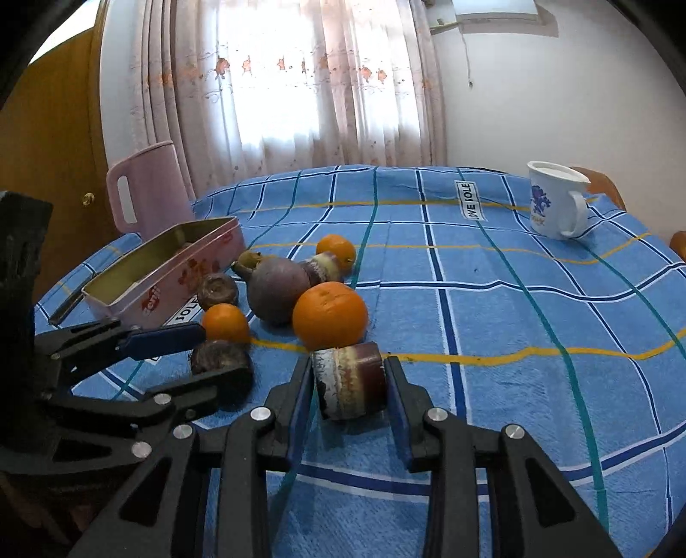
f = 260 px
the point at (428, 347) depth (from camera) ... 15.5 centimeters
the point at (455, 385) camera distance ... 12.9 centimeters
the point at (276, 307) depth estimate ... 17.4 centimeters
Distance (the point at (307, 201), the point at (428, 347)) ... 38.1 centimeters
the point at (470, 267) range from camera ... 22.4 centimeters
